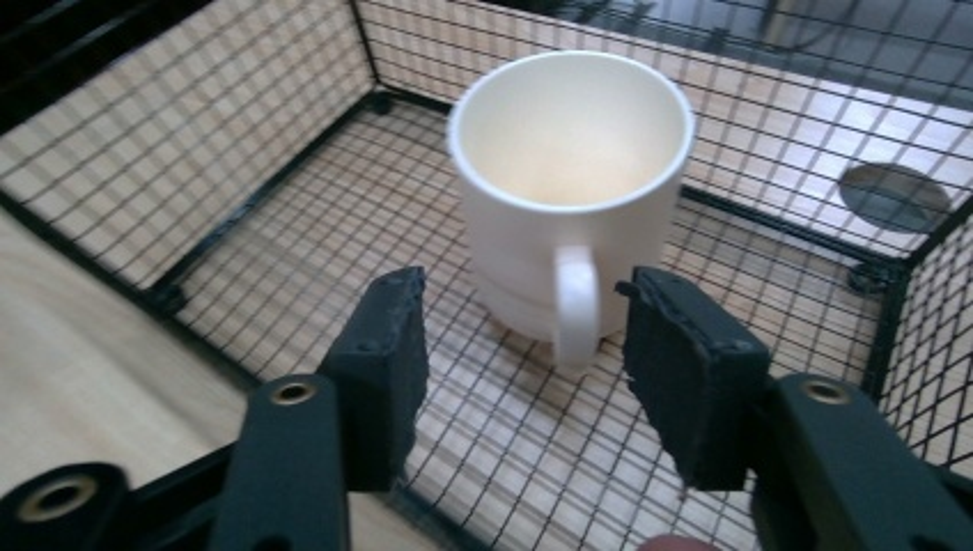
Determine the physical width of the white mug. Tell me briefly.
7.1 cm

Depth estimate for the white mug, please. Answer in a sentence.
That's 20.5 cm.

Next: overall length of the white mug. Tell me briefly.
Somewhere around 10.9 cm.

